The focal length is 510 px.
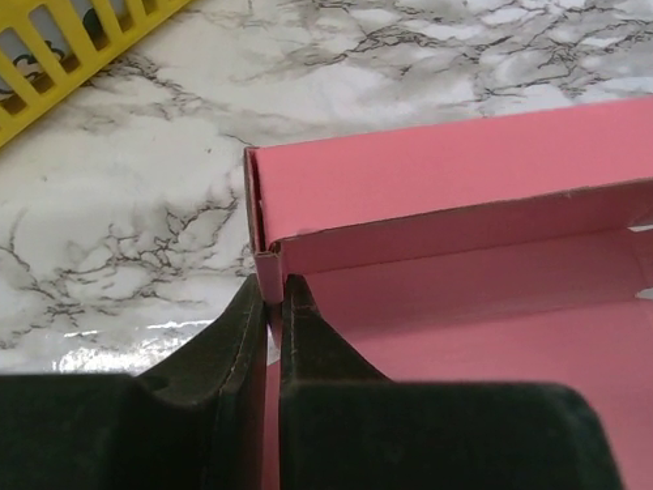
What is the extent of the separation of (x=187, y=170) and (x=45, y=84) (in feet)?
0.23

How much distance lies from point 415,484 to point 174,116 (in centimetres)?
22.4

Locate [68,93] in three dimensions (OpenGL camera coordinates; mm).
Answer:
(-114, 67, -217)

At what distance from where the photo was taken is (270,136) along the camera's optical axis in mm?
229

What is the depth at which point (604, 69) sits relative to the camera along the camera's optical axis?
9.92 inches

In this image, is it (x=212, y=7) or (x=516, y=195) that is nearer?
(x=516, y=195)

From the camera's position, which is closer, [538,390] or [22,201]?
[538,390]

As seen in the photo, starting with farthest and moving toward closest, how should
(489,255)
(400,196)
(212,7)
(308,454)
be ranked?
(212,7) > (489,255) > (400,196) > (308,454)

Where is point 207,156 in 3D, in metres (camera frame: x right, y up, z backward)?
(-0.053, 0.040, -0.224)

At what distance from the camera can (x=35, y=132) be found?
222 mm

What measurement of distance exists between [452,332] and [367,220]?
3.15 inches

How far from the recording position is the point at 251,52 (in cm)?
24.2

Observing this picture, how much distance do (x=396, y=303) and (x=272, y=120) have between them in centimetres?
11.2

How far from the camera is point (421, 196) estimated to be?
0.10m

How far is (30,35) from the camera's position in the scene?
0.18 m

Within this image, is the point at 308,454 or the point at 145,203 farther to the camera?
the point at 145,203

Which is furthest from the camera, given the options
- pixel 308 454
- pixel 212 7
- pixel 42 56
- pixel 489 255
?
pixel 212 7

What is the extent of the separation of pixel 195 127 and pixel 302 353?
16.6 cm

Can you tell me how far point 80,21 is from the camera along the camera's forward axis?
191mm

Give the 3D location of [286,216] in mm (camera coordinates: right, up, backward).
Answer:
(-8, 6, -97)

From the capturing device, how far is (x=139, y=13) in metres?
0.21

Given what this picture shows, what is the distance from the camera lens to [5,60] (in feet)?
0.58

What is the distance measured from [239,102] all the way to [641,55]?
0.20 m
